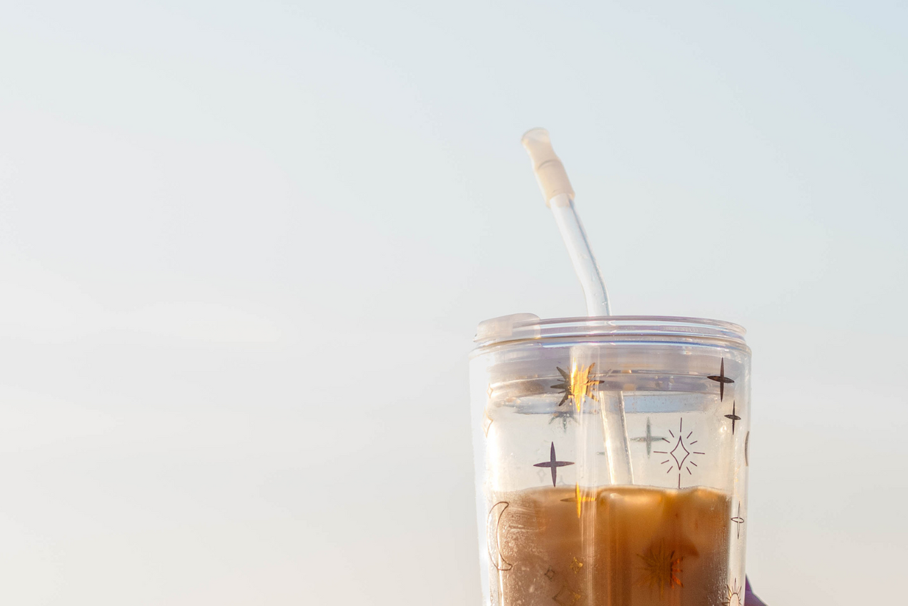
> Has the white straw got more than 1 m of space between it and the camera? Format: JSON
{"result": false}
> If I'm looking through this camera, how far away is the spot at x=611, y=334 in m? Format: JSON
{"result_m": 0.549}
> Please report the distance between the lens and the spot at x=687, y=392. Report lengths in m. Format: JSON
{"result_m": 0.554}
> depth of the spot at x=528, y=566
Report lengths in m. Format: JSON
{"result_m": 0.552}
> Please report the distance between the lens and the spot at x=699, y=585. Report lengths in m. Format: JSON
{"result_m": 0.556}
